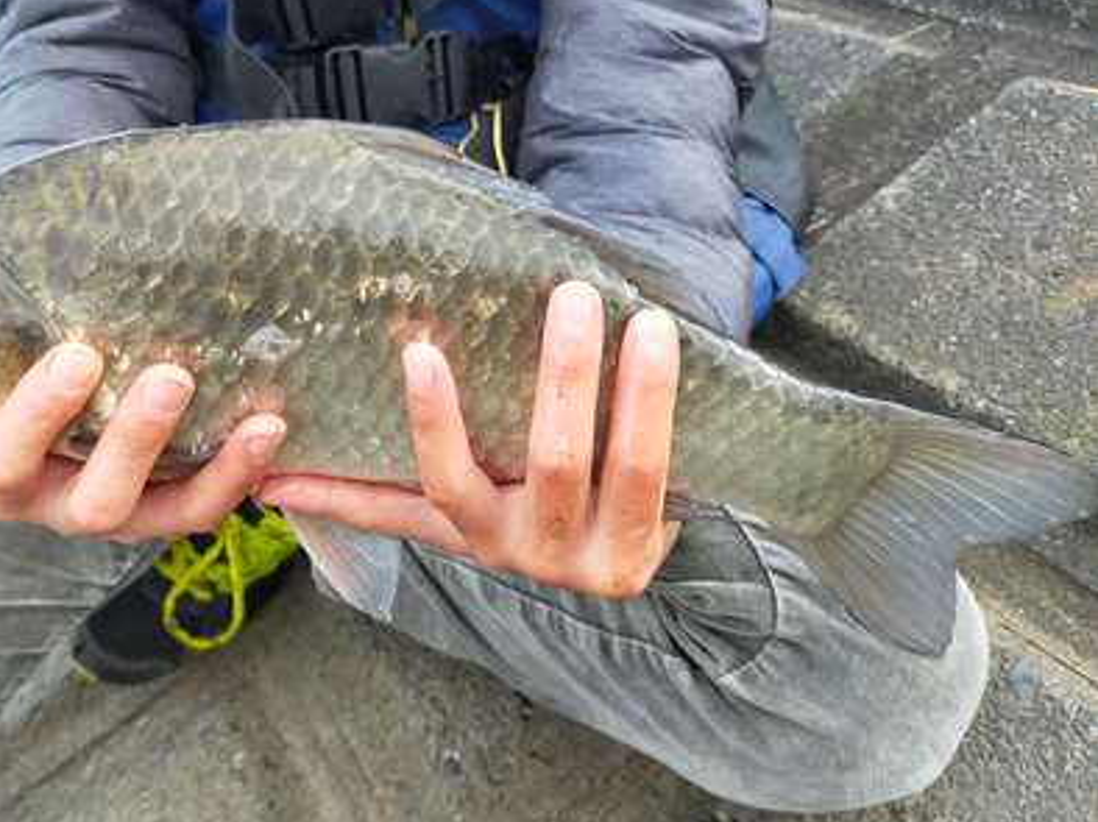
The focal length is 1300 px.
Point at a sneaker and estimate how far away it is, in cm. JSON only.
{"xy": [185, 600], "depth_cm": 54.0}
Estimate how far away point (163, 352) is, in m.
0.37
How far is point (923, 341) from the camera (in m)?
0.52
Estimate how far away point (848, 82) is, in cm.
64.7
